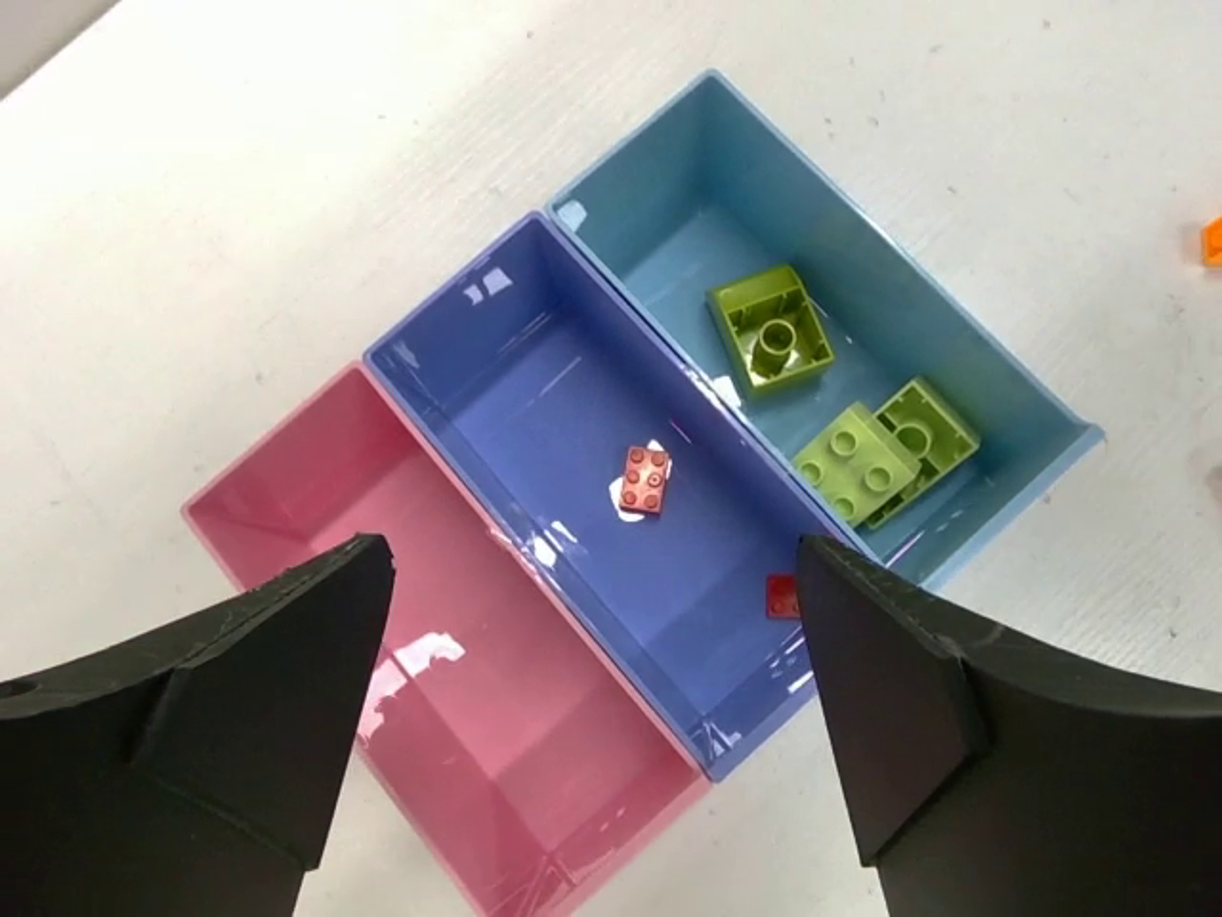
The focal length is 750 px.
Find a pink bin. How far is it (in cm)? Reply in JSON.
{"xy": [510, 744], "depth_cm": 27.6}
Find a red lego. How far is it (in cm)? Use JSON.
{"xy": [646, 469], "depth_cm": 28.0}
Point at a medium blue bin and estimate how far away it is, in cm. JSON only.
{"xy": [707, 199], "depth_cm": 30.1}
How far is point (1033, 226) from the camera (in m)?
0.30
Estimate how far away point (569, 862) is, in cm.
23.5
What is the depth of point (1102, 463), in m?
0.28
